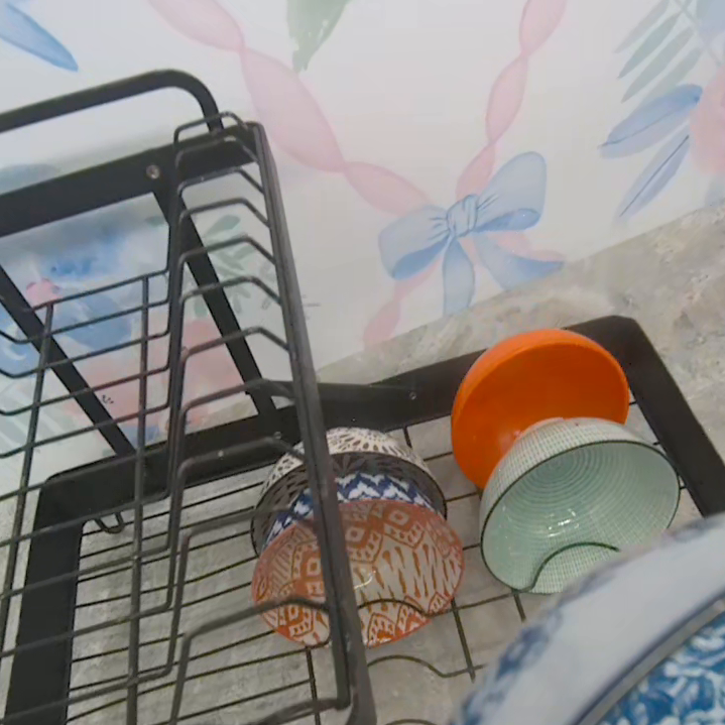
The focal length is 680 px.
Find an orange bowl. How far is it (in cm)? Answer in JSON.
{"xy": [549, 374], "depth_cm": 40.7}
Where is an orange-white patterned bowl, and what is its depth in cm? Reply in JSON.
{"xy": [400, 542], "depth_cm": 38.9}
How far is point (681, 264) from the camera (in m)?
0.568
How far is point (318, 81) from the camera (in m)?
0.425
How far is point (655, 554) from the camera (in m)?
0.078
